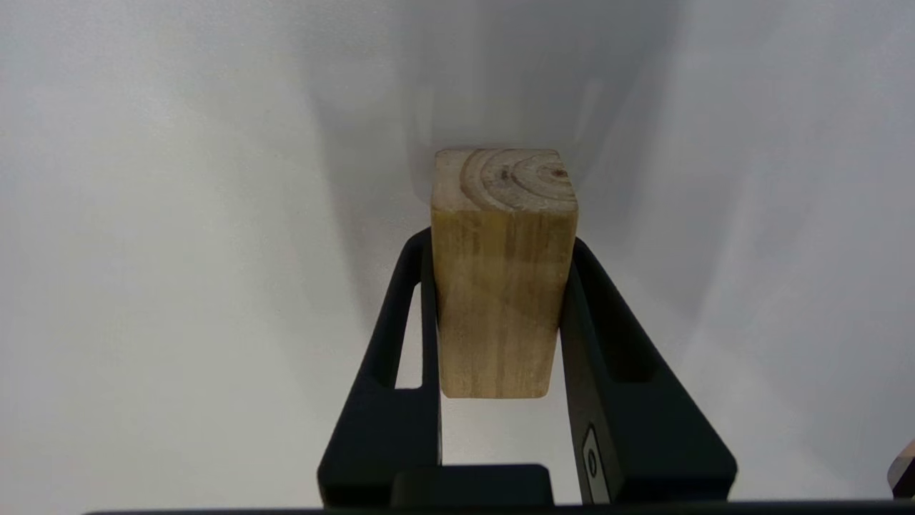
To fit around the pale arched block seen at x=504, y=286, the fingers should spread 2.8 cm.
